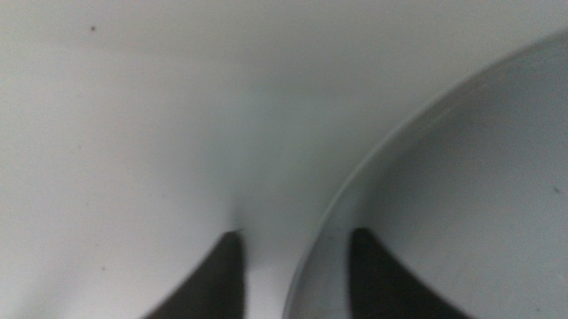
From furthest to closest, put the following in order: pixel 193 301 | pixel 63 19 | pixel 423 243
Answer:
pixel 423 243 → pixel 63 19 → pixel 193 301

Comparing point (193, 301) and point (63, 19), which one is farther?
point (63, 19)

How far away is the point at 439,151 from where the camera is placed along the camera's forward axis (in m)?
0.12

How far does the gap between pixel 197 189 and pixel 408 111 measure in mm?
68

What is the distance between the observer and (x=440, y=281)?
131 millimetres

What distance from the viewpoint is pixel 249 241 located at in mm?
128

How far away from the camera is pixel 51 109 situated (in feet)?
0.37

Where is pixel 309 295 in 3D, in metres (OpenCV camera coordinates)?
(0.007, 0.044, 0.133)

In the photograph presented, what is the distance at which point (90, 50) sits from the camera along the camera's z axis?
0.11 metres

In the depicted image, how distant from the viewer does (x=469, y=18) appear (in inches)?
4.53

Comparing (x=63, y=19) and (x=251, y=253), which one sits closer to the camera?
(x=63, y=19)

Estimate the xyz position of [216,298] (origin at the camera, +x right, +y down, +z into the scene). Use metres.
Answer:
(-0.015, 0.028, 0.083)

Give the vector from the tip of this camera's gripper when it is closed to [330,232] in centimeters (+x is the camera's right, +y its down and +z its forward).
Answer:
(1.0, -0.6, 0.8)

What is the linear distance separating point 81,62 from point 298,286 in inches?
3.68

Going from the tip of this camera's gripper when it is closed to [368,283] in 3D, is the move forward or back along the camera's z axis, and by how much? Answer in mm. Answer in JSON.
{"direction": "back", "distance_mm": 24}

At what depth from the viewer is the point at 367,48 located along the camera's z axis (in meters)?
0.12

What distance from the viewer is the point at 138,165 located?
119 mm

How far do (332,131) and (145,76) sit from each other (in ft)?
0.18

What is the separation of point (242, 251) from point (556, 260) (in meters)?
0.10

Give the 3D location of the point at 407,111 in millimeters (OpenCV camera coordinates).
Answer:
(36, -15, 121)

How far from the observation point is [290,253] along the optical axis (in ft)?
0.43

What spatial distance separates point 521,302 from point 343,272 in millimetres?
62

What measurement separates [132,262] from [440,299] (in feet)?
0.31

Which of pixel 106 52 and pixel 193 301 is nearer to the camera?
pixel 193 301

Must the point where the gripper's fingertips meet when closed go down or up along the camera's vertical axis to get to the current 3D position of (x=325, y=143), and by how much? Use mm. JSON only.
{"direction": "up", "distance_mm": 34}

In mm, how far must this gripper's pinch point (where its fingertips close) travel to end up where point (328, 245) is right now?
13

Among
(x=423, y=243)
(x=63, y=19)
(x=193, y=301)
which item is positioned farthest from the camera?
(x=423, y=243)
